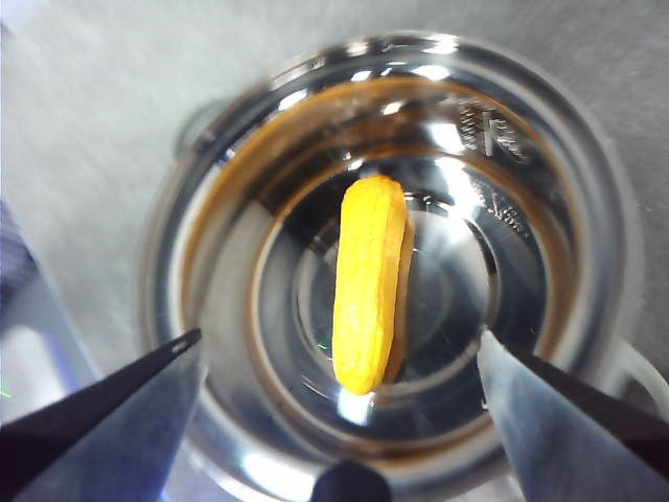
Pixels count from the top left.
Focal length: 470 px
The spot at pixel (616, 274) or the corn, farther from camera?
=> It would be the corn.
